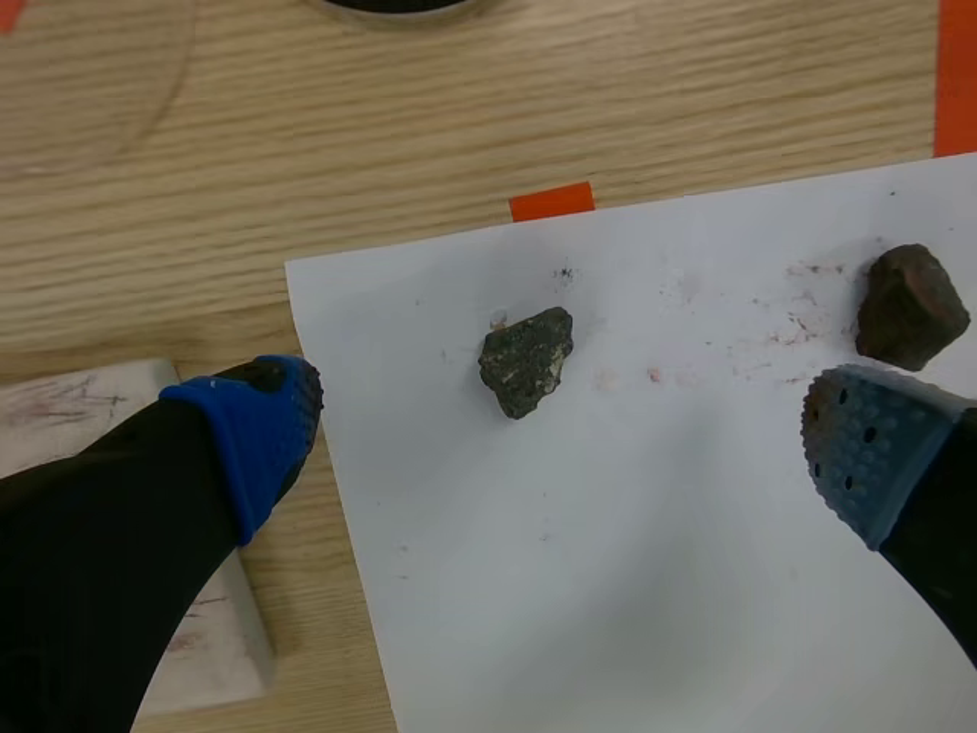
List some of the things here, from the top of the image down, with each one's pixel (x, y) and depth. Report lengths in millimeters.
clear round dish: [81, 81]; 140 mm
orange tape: [574, 199]; 148 mm
reddish brown rock: [912, 310]; 139 mm
dark gray rock: [521, 362]; 140 mm
white paper sheet: [654, 548]; 173 mm

